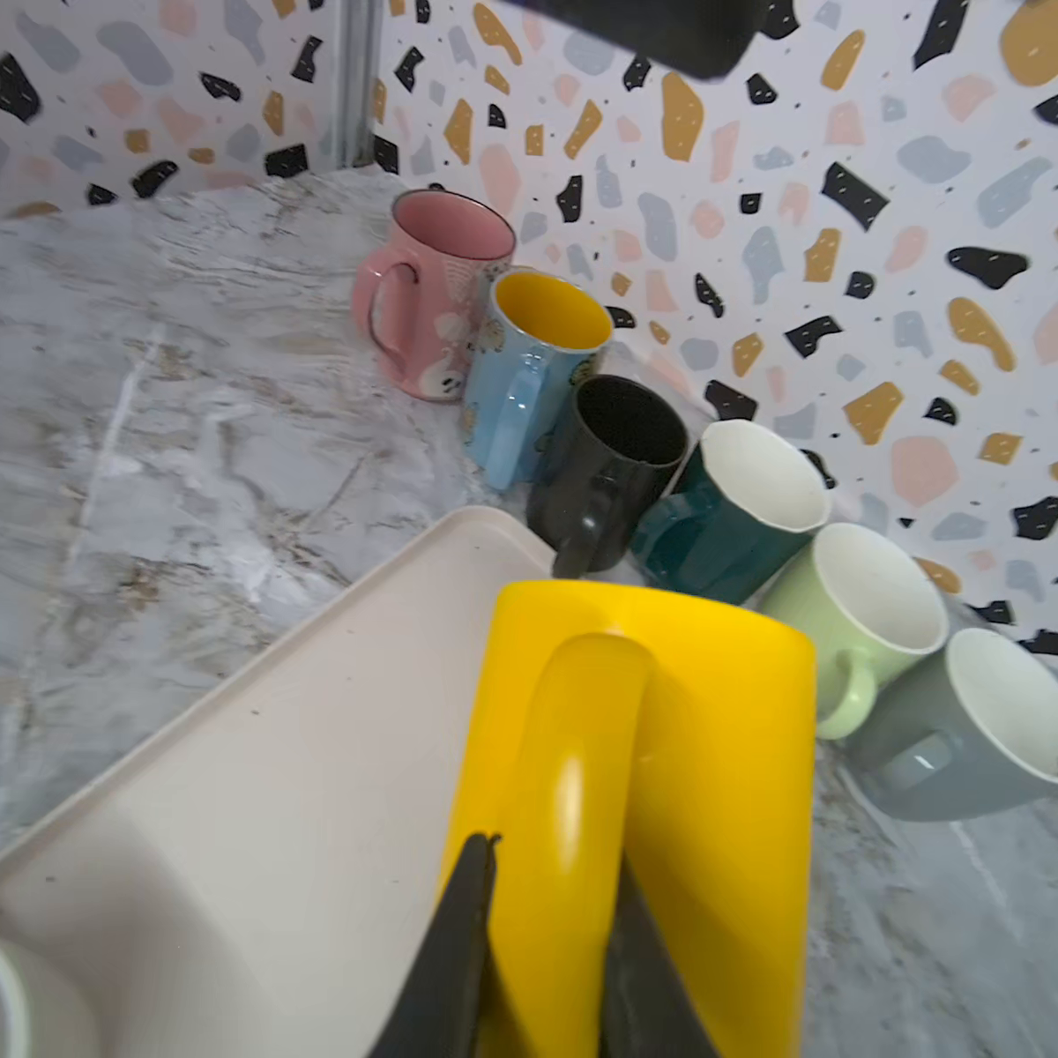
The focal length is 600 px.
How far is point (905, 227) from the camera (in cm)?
46.0
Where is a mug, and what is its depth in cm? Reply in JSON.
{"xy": [439, 262], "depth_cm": 38.4}
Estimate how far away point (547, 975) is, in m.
0.062
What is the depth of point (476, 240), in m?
0.443
